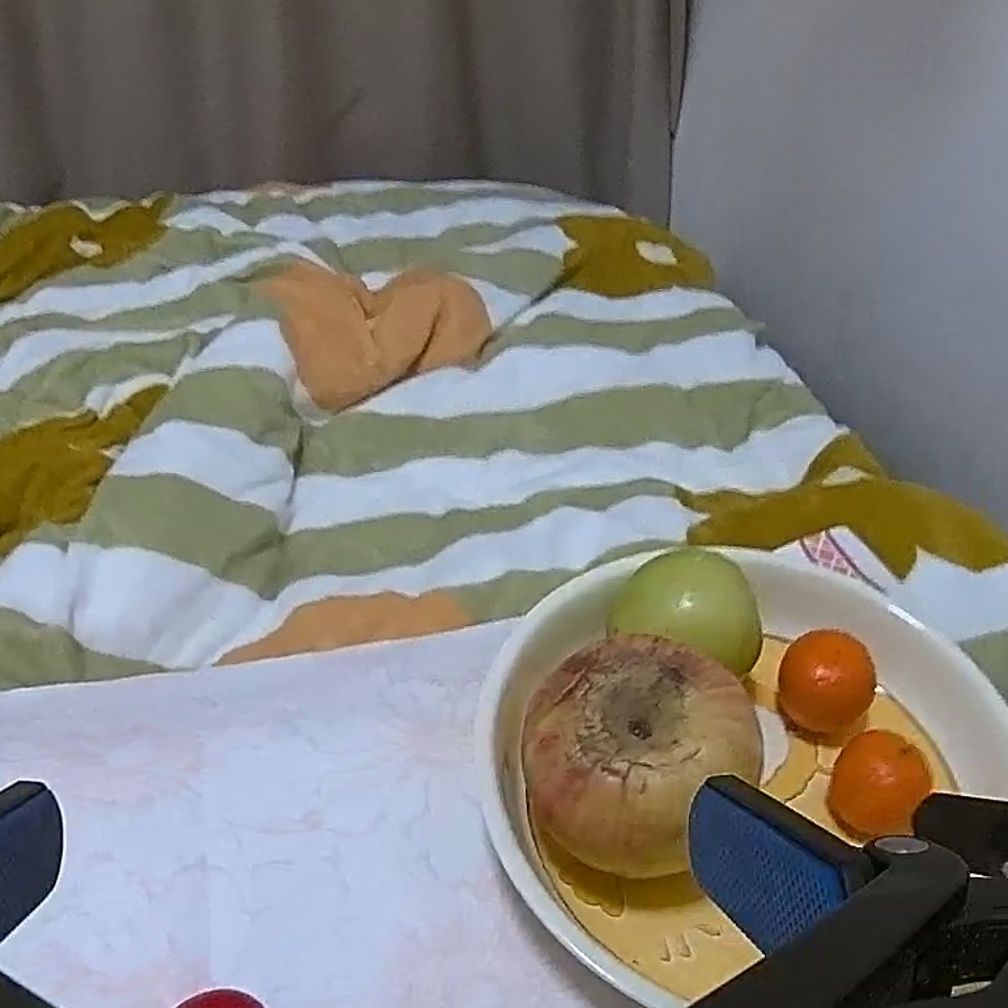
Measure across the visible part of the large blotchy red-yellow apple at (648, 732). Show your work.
True span ≈ 6.9 cm
Edge pixels: (558, 843), (709, 659)
Span in the image = √((709 - 558)² + (843 - 659)²) = 238 px
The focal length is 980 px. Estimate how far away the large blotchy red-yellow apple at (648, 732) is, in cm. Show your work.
Distance = focal length × true span / span in the image = 980 × 6.9 / 238 = 28.4 cm
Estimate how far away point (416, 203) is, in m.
1.176
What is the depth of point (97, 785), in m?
0.320
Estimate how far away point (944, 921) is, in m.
0.085
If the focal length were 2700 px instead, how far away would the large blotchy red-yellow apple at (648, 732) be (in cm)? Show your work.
Distance = focal length × true span / span in the image = 2700 × 6.9 / 238 = 78.3 cm
